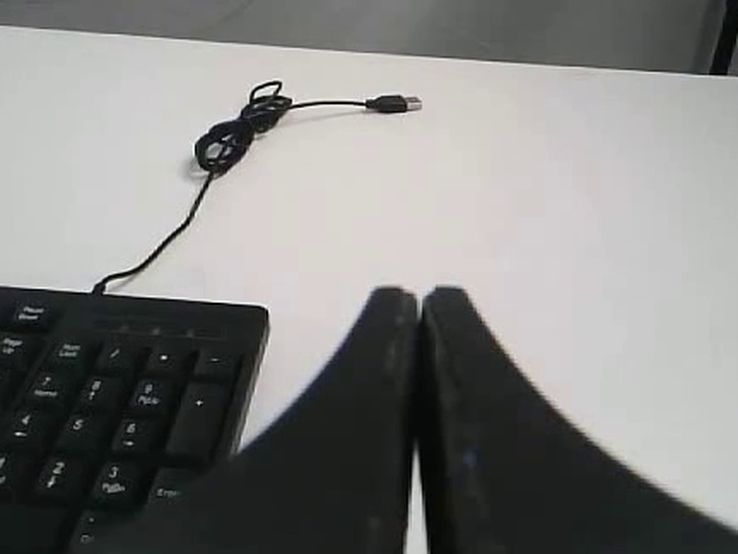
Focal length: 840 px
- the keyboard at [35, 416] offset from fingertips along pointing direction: 15.8 centimeters
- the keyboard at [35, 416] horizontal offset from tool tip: left 13.6 centimeters
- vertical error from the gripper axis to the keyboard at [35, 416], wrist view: down 12.4 centimeters
